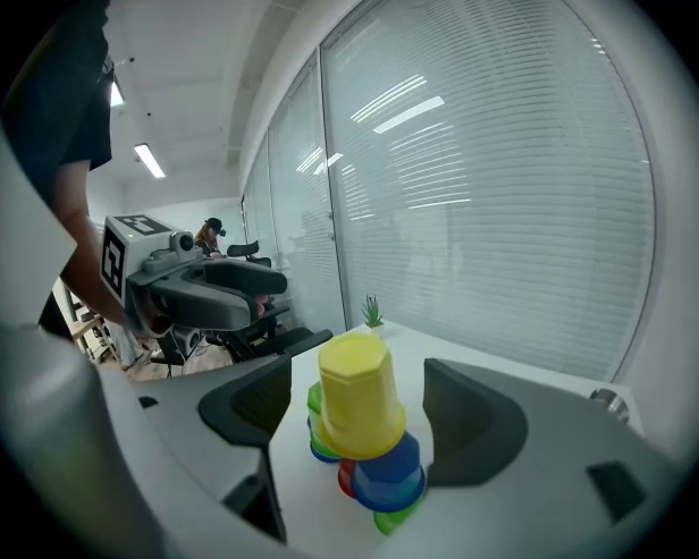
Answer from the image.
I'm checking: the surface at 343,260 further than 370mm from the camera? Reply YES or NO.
YES
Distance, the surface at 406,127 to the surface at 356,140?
23.6cm
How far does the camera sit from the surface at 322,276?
100.4cm
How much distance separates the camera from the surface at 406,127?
41.8cm
